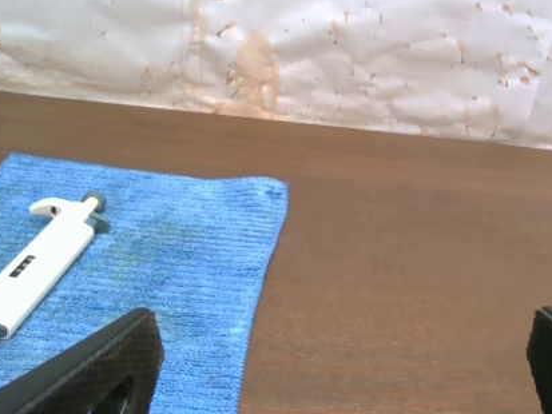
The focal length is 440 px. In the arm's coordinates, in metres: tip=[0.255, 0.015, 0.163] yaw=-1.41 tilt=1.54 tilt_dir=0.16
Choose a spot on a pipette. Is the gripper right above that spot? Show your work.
Pipette: pixel (31, 277)
Going straight down, the gripper lands: below the image
Offset right in the image ≈ -0.204 m
Offset up in the image ≈ 0.145 m
Image right, in the arm's axes = (cos(yaw), sin(yaw)) = (cos(-1.41), sin(-1.41)) = (0.160, -0.987)
Image up, in the arm's axes = (-sin(yaw), cos(yaw)) = (0.987, 0.160)
Move = offset right × image right + offset up × image up = -0.204 × (0.160, -0.987) + 0.145 × (0.987, 0.160) = (0.110, 0.225) m
Target = tip + move = (0.255, 0.015) + (0.110, 0.225) = (0.365, 0.240) m
Length of the move = √(0.110² + 0.225²) = 0.250 m
Lined up (within 0.02 m)? 0.250 ≥ 0.02, so no
